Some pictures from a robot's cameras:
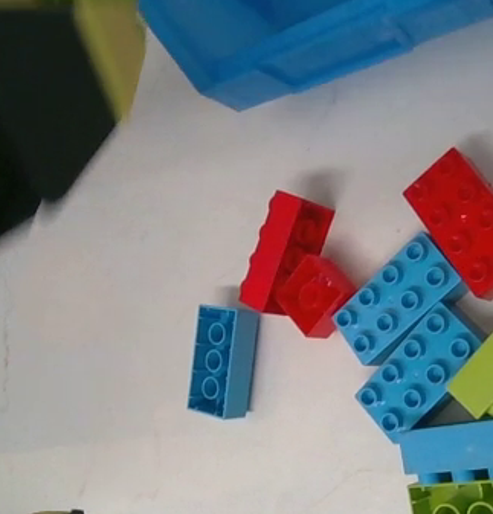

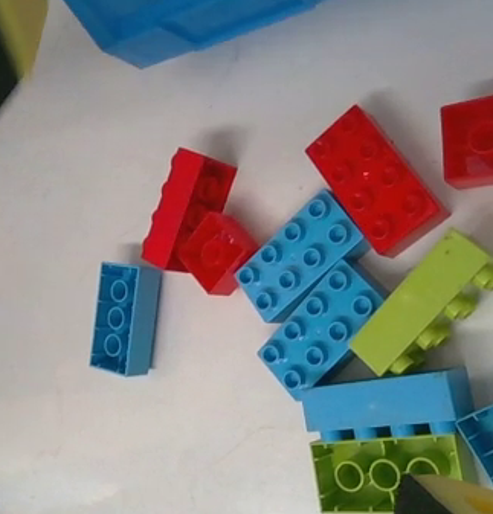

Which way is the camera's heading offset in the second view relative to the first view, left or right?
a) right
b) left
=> a) right
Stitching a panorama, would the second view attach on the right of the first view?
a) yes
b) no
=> a) yes
